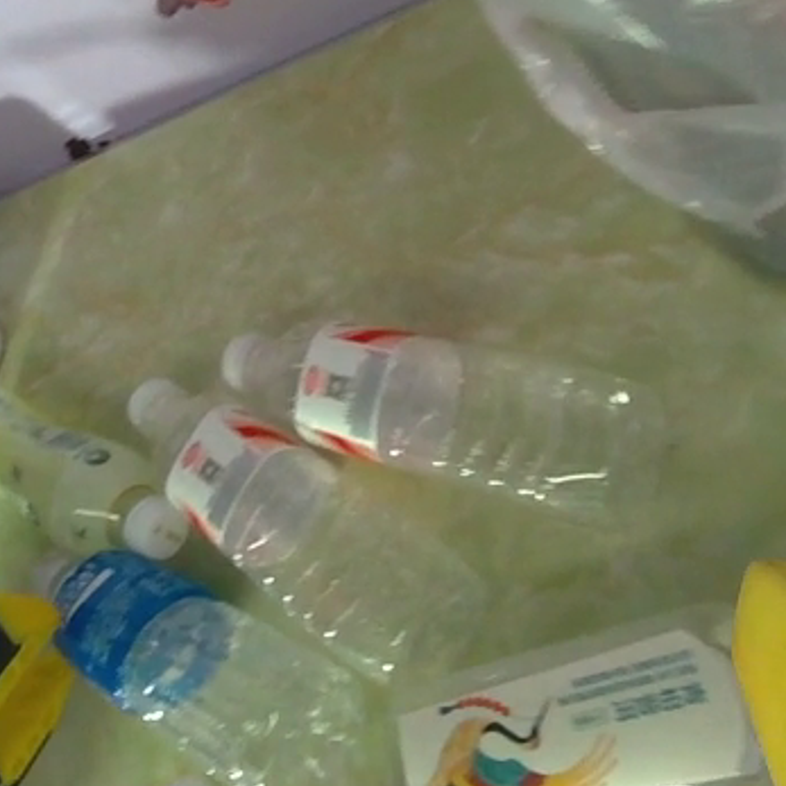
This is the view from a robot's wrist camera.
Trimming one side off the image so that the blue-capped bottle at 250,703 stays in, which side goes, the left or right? right
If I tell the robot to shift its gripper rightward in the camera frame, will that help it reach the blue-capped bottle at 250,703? no
